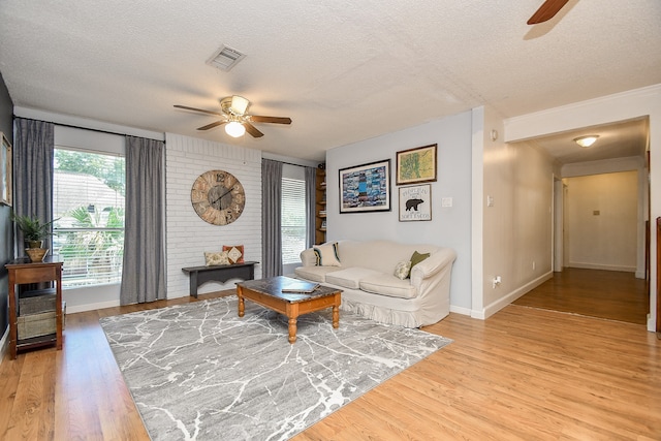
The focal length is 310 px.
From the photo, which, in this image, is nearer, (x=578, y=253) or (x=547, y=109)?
(x=547, y=109)

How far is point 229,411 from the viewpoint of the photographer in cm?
186

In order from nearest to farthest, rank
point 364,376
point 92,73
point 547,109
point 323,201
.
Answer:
1. point 364,376
2. point 92,73
3. point 547,109
4. point 323,201

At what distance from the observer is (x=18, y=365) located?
2.50m

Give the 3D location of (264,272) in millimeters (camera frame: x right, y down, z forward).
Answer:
(-1256, 989, 5855)

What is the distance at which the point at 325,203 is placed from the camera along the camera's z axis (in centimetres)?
650

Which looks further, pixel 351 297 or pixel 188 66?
pixel 351 297

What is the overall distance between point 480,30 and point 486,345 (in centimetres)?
265

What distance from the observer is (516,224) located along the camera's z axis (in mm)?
4559

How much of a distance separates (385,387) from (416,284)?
1.41 meters

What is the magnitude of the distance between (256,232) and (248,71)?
3.47 meters

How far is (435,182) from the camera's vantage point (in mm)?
4184

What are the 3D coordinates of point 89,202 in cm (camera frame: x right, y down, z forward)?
(-331, -24, 420)

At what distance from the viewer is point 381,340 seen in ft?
9.80

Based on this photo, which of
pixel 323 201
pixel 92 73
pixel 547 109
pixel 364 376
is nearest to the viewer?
pixel 364 376

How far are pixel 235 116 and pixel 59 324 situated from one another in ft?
8.64

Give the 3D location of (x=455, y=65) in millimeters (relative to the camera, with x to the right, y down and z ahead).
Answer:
(1096, -1353, 2672)

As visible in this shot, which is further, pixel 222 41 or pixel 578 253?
pixel 578 253

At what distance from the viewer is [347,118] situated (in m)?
4.04

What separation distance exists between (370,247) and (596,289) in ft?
13.0

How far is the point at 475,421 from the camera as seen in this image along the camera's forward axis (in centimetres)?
177

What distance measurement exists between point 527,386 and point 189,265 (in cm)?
463

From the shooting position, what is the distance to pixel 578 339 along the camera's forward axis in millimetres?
3002
